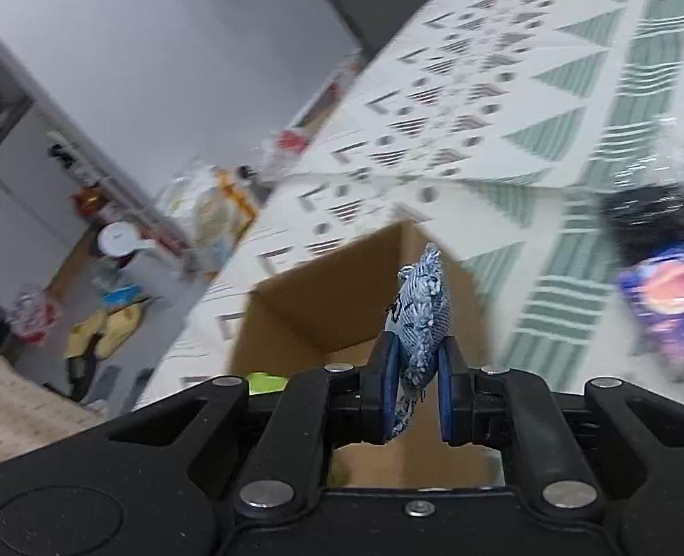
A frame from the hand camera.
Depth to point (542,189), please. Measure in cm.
36.6 centimeters

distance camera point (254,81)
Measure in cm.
150.6 centimeters

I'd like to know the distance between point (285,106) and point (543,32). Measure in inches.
47.5 inches

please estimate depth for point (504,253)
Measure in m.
0.370 meters

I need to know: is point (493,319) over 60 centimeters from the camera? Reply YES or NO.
NO

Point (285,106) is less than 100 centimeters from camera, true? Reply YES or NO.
NO

